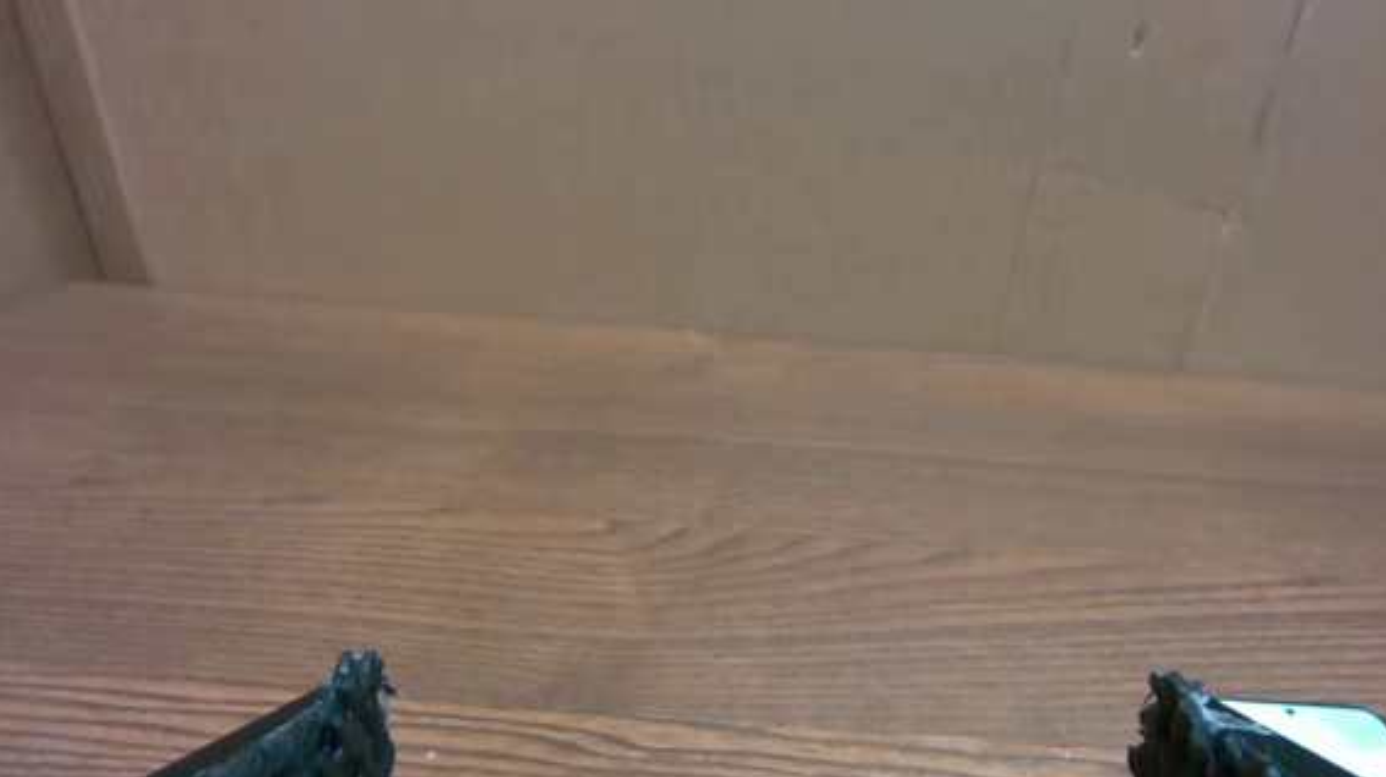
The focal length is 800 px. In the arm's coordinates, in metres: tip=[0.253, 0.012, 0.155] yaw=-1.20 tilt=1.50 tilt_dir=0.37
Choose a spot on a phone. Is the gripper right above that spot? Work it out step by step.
Phone: pixel (1340, 731)
Going straight down, the gripper lands: below the image
Gap right in the image ≈ 0.234 m
Gap up in the image ≈ 0.144 m
Image right, in the arm's axes = (cos(yaw), sin(yaw)) = (cos(-1.20), sin(-1.20)) = (0.362, -0.932)
Image up, in the arm's axes = (-sin(yaw), cos(yaw)) = (0.932, 0.362)
Move = gap right · image right + gap up · image up = 0.234 · (0.362, -0.932) + 0.144 · (0.932, 0.362) = (0.219, -0.166) m
Goal = tip + move = (0.253, 0.012) + (0.219, -0.166) = (0.472, -0.154) m
Length of the move = √(0.219² + (-0.166)²) = 0.275 m
Lined up (within 0.02 m)? 0.275 ≥ 0.02, so no
